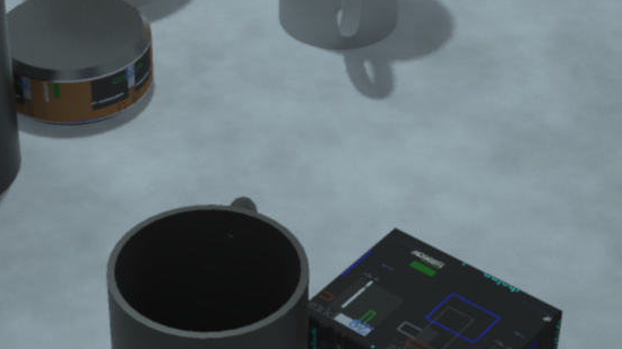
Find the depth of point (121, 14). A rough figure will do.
90 cm
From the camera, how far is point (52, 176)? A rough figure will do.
84 cm
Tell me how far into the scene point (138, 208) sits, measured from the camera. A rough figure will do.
82 cm
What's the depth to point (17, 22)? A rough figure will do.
89 cm
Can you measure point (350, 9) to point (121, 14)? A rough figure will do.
12 cm
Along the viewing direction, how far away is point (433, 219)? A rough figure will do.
82 cm
